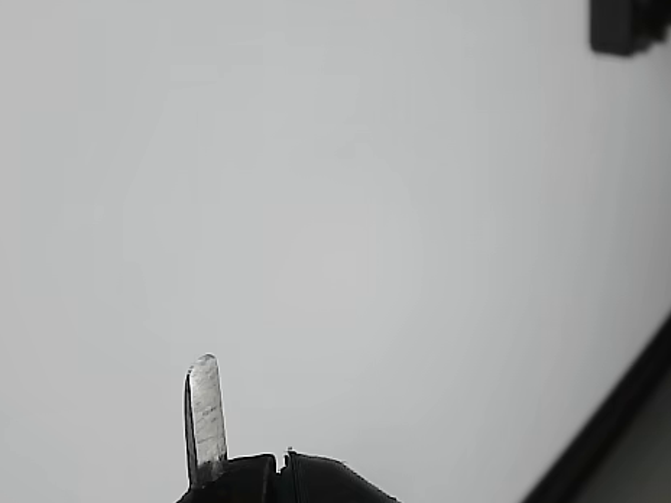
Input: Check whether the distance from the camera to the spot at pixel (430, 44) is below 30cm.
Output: Nope.
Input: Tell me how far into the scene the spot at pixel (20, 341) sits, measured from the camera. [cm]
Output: 24.5cm.
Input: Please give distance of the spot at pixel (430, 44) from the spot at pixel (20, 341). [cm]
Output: 19.8cm.
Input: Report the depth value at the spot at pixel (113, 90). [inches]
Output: 9.8in.
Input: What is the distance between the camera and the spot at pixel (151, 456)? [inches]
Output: 11.7in.
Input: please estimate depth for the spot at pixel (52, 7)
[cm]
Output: 22.5cm.
